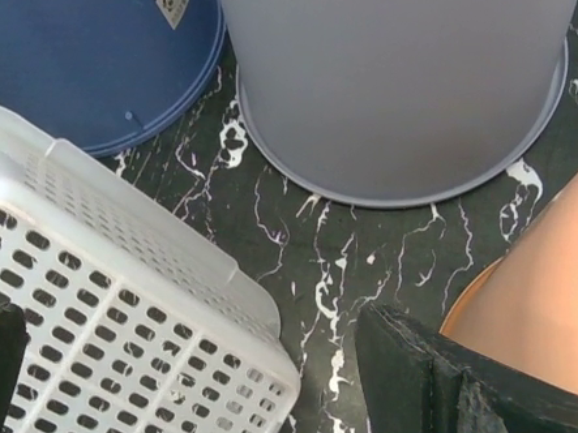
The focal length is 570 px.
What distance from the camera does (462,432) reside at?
0.091m

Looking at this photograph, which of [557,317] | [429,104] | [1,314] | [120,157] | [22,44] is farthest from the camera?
[120,157]

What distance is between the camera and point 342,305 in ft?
1.342

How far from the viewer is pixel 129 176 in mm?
477

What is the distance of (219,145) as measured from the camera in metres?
0.473

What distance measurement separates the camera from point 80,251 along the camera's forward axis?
0.713 feet

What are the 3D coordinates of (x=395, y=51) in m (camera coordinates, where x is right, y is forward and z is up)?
(0.052, 0.294, 0.082)

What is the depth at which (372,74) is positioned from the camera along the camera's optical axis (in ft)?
1.022

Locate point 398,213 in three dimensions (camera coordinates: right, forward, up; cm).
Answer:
(7.9, 42.8, 0.2)

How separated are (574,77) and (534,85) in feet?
0.317

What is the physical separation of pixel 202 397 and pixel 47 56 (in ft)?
0.861

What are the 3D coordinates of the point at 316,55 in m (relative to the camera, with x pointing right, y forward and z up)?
(0.013, 0.308, 0.085)

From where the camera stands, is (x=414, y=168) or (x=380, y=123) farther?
(x=414, y=168)

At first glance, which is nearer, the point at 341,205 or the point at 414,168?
the point at 414,168

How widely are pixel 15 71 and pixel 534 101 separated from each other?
0.354 metres

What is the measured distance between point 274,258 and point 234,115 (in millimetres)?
133

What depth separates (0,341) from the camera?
12.2cm

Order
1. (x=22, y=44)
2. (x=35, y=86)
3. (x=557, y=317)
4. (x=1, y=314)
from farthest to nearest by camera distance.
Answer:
(x=35, y=86) → (x=22, y=44) → (x=557, y=317) → (x=1, y=314)

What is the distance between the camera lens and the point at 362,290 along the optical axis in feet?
1.349

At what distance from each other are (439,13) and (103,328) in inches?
8.14

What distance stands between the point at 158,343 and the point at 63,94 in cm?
25.7

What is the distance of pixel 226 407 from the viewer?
0.901 ft

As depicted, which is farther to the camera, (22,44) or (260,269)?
(260,269)
